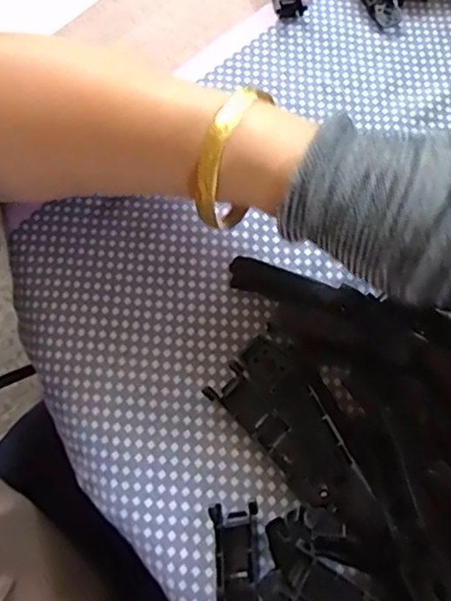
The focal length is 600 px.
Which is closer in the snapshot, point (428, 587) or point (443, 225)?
point (443, 225)

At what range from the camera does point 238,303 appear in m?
0.283

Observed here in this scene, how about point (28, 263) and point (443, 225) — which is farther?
point (28, 263)

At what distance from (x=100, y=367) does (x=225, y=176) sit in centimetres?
11.5

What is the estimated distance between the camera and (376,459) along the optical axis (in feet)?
0.740

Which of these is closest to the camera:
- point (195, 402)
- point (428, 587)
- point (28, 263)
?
point (428, 587)

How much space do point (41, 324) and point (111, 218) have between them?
5.7 cm

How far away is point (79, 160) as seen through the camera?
0.260m

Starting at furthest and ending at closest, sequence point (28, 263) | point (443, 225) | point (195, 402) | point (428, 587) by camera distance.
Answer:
point (28, 263) → point (195, 402) → point (428, 587) → point (443, 225)

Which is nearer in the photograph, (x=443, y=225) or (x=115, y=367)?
(x=443, y=225)

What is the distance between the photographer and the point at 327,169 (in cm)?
19.0

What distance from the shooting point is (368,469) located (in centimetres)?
22.6

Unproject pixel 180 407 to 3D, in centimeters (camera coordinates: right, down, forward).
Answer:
(-1.7, 4.3, 27.6)

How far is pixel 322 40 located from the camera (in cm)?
32.0

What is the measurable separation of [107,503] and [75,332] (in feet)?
0.238

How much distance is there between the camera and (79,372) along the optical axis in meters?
0.288

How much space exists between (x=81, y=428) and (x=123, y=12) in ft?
0.757

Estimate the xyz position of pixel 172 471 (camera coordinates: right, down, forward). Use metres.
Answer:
(-0.019, 0.067, 0.271)

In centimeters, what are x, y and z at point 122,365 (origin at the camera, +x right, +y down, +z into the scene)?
(-4.3, 2.6, 28.4)

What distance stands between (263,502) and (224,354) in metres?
0.061

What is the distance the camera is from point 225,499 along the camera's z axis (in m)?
0.265

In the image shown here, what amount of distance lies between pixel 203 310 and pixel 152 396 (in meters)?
0.042

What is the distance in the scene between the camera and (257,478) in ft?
0.869
